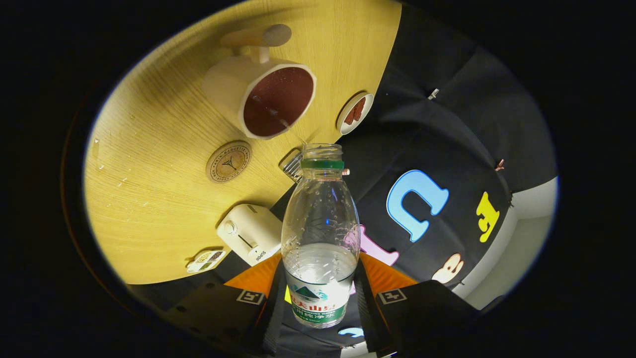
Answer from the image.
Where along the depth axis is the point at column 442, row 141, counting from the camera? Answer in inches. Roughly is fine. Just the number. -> 28
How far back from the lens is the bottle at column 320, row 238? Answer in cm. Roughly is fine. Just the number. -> 10
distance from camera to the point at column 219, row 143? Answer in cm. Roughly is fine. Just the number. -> 20
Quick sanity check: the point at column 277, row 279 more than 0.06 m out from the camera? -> Yep
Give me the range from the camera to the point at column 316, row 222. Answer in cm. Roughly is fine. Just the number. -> 10
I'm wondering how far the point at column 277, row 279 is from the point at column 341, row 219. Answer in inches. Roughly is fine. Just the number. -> 3
